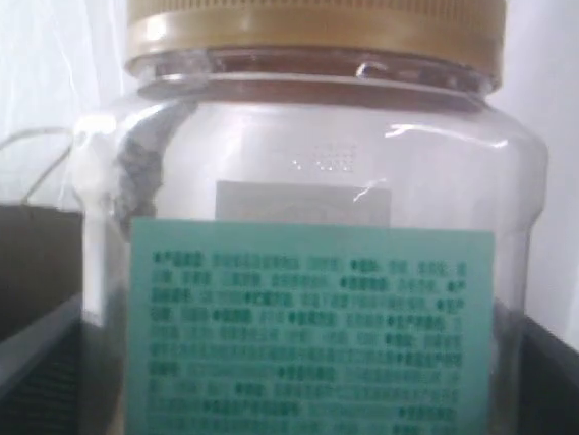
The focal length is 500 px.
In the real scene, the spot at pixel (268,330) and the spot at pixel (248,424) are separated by 0.5 in, point to point.
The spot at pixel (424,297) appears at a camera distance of 3.0 in.
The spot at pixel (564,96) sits 22.6 in from the camera.
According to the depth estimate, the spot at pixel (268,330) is 2.9 in from the camera.
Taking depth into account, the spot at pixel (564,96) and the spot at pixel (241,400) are 24.4 in apart.
